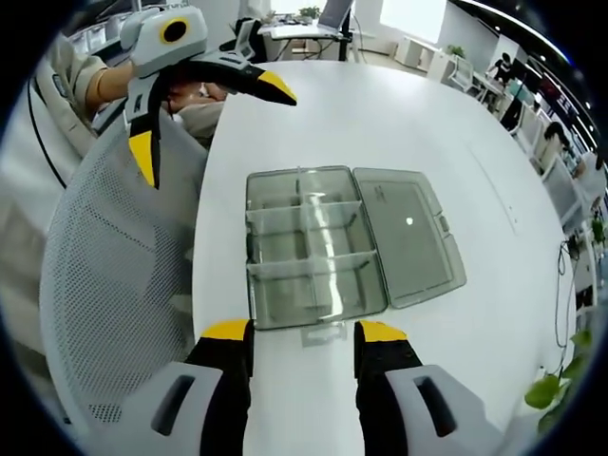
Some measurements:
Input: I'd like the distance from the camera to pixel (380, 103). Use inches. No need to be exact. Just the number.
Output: 15
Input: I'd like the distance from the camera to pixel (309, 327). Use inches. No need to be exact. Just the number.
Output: 6
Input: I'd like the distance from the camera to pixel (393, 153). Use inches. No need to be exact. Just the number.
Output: 12
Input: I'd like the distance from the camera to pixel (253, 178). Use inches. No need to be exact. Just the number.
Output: 8
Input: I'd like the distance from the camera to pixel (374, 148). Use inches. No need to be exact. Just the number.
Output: 12
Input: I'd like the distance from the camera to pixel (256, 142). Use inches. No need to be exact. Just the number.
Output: 12
